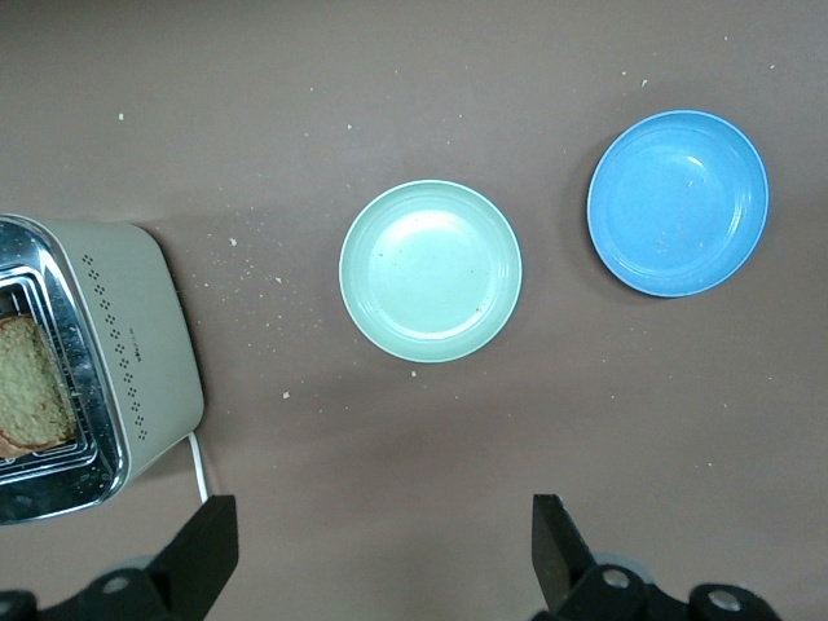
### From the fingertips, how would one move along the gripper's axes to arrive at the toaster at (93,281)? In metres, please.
0.263 meters to the left / 0.069 meters up / 0.260 meters forward

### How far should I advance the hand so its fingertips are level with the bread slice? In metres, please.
About 0.221 meters

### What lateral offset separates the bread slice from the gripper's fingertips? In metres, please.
0.289 meters to the left

